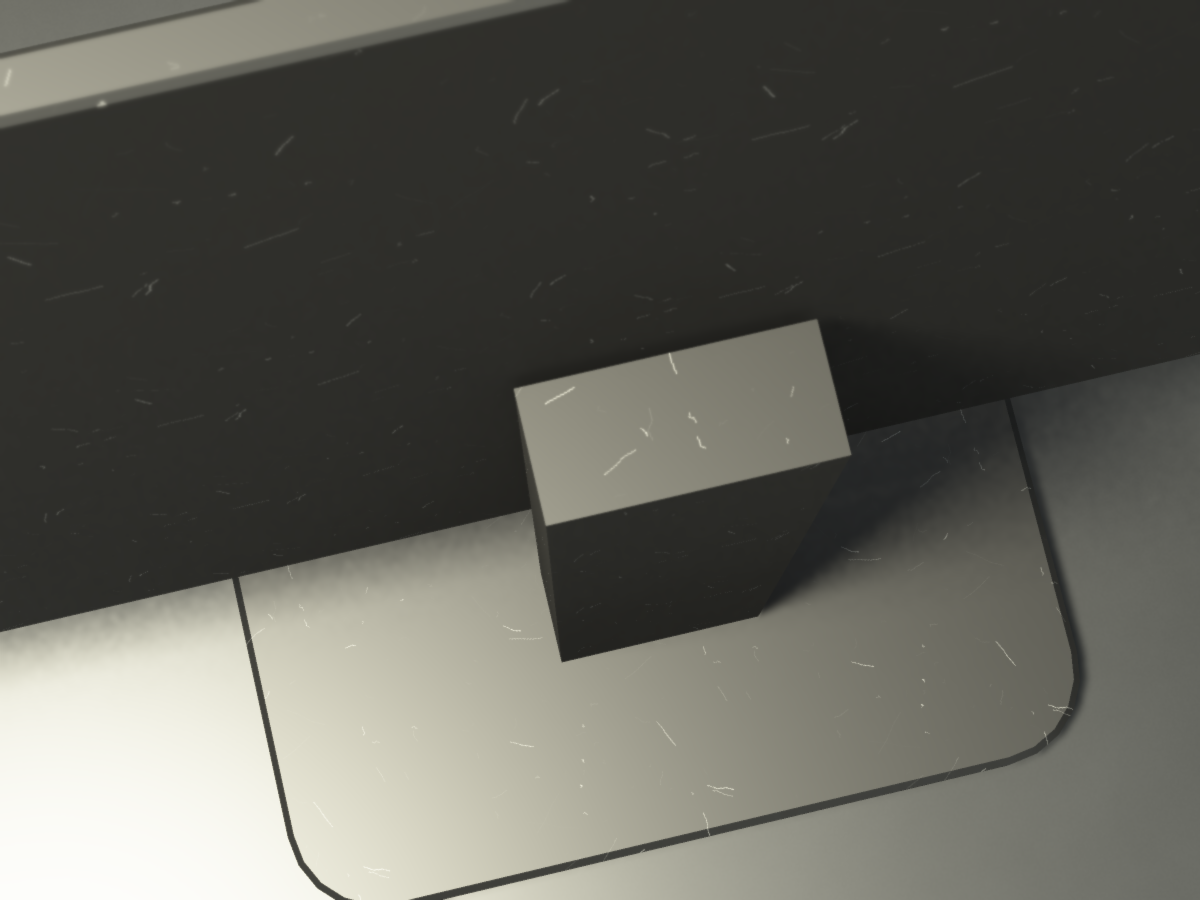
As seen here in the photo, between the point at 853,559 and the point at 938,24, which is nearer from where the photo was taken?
the point at 938,24

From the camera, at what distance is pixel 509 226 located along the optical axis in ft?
1.24

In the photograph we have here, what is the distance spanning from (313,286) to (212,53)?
0.10m

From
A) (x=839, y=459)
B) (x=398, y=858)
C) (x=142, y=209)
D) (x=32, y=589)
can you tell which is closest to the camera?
(x=142, y=209)

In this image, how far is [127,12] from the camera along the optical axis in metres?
0.79

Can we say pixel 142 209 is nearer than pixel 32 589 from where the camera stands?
Yes

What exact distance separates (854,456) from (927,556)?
0.03m

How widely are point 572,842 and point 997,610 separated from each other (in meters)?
0.13

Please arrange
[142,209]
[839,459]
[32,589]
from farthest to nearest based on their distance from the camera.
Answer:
1. [32,589]
2. [839,459]
3. [142,209]

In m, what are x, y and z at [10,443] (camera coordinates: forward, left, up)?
(0.438, 0.094, 0.001)

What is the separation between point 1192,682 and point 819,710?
0.10 metres

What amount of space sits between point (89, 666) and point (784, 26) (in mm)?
480

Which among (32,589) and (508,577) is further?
(508,577)

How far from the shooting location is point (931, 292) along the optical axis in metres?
0.49

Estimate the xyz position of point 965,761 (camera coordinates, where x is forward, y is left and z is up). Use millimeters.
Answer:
(742, -99, -84)

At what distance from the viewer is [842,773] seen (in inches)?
29.19

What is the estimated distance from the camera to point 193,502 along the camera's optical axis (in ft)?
1.73

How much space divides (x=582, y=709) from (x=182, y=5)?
0.23m

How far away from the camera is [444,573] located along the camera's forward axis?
29.52 inches

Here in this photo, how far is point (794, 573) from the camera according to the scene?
0.75 m

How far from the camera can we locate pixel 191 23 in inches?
11.34

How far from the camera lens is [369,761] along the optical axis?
741 mm

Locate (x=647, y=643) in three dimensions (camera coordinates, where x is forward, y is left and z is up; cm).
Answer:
(74.7, -1.3, -5.3)
